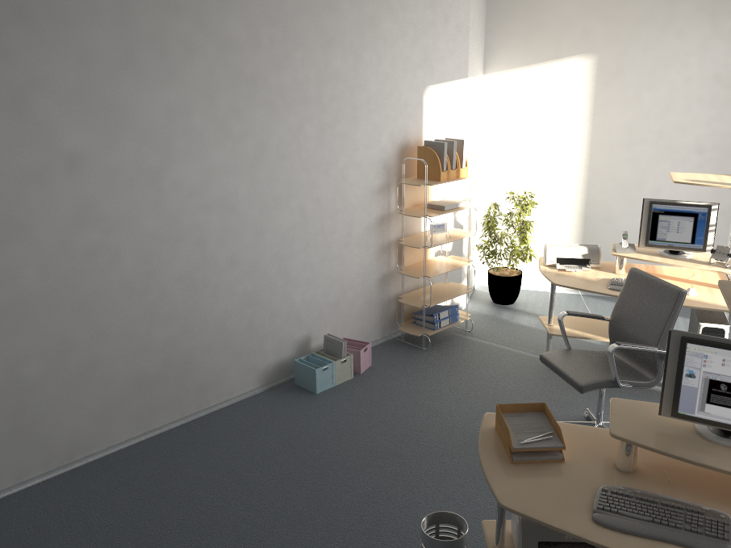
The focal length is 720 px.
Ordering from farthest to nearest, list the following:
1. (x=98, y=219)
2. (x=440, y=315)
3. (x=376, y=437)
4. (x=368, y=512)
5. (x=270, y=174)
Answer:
(x=440, y=315) > (x=270, y=174) > (x=376, y=437) > (x=98, y=219) > (x=368, y=512)

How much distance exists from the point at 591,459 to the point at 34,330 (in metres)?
2.99

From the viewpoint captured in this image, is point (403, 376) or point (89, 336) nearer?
point (89, 336)

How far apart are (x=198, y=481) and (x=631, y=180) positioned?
4.84 m

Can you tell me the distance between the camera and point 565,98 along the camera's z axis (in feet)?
22.1

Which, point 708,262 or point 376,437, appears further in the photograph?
point 708,262

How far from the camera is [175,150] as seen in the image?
4370 millimetres

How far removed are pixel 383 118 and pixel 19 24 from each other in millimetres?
2709

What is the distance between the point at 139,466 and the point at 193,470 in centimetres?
34

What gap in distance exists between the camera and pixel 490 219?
671 cm

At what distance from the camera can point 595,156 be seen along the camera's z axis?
22.4 feet

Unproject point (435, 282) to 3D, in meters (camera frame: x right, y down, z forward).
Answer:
(0.63, 0.08, 6.47)

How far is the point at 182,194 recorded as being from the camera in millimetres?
4469

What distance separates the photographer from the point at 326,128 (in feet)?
17.0

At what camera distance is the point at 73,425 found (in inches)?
168

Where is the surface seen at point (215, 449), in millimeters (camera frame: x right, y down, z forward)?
(-938, 1092, 4481)

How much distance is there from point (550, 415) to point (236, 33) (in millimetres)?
3006

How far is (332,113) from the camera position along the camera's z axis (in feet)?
17.0

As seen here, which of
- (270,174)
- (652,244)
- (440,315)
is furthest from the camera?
(440,315)

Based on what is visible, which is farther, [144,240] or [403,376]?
[403,376]

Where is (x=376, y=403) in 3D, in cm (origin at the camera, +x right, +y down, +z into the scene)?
(8, 91, 504)

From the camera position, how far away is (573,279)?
531cm

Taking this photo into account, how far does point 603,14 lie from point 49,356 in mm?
5386
